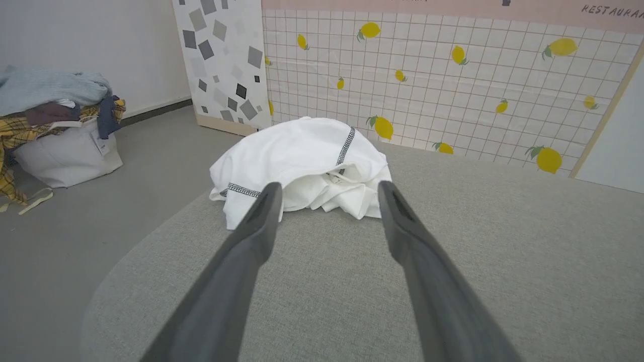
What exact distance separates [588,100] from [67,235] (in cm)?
172.6

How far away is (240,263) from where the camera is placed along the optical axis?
0.237ft

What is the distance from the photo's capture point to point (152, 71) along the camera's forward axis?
151.1cm

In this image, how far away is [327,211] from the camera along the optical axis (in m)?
0.329

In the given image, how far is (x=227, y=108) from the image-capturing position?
1.337 m

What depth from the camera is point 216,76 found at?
1.257 metres

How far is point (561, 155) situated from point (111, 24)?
2107mm

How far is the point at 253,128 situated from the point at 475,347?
1.376 m

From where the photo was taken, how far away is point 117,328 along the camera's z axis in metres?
0.229

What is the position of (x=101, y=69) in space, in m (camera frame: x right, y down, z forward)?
(-1.172, -0.557, 1.271)

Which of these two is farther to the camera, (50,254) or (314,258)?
(50,254)

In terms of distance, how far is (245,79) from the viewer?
119.8 cm

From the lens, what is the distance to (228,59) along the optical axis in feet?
3.863

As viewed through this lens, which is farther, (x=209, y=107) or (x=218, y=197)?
(x=209, y=107)

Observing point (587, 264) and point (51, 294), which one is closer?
point (587, 264)

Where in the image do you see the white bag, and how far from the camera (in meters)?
[65,158], 0.908 meters

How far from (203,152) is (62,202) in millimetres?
576

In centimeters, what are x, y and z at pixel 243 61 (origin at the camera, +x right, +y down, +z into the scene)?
(-36.4, -52.5, 115.1)
